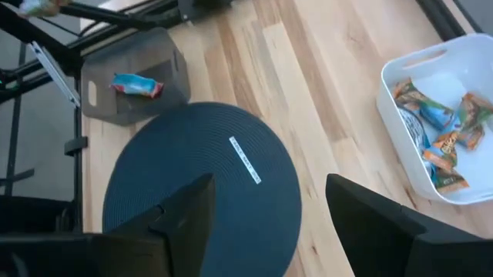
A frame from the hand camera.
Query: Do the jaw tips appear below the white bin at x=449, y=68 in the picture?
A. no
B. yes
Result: B.
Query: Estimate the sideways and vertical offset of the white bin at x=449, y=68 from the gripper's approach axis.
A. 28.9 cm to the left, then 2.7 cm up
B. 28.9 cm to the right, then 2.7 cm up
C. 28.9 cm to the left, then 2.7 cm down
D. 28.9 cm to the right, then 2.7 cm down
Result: B.
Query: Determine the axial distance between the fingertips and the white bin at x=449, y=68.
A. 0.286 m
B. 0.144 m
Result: A.
